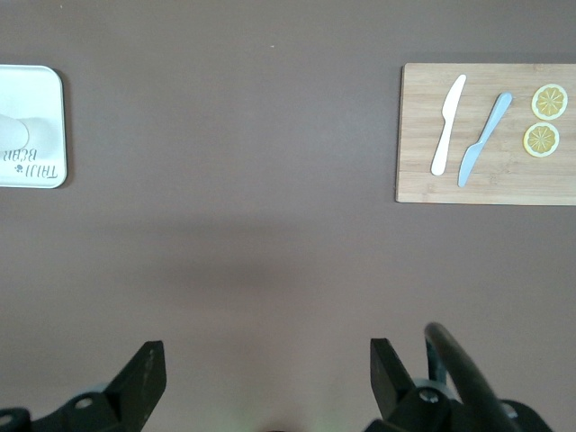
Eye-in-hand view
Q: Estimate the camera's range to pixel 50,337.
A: 28 inches
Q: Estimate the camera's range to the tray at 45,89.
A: 25 inches
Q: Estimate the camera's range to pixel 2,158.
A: 26 inches
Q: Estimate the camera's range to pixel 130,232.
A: 26 inches
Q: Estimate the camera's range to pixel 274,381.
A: 27 inches
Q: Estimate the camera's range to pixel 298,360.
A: 27 inches
